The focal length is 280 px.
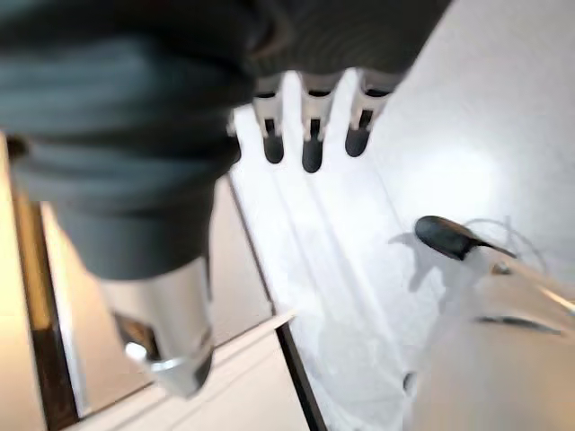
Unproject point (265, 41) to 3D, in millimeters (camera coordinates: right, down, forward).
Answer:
(-2, -42, 63)

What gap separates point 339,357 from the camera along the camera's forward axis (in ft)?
2.808

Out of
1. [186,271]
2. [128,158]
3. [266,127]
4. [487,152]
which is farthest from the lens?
[487,152]

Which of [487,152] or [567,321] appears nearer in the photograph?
[567,321]

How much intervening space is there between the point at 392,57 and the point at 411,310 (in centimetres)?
75.0

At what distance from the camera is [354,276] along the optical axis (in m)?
0.819

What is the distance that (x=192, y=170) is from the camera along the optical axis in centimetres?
6.6

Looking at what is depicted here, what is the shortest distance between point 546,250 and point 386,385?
19.03 inches

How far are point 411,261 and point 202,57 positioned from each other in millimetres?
756

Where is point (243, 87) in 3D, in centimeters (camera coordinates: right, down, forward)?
(-0.7, -3.2, 6.5)

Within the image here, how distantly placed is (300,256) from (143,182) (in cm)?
90.9

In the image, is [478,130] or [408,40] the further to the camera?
[478,130]

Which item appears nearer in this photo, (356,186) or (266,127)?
(266,127)

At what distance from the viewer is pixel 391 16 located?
0.216 ft

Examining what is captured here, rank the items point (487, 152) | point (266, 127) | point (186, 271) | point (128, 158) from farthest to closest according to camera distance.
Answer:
1. point (487, 152)
2. point (266, 127)
3. point (186, 271)
4. point (128, 158)

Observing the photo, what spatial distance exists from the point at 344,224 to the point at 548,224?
439 mm

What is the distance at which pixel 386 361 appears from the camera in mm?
753

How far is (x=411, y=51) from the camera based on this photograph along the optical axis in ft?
0.256

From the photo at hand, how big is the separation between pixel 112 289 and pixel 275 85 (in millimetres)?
116

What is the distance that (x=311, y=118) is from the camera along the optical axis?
17.0cm

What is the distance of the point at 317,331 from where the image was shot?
0.910m

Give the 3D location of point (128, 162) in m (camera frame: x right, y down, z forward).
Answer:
(-0.031, -0.014, 0.061)

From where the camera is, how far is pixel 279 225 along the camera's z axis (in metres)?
1.023
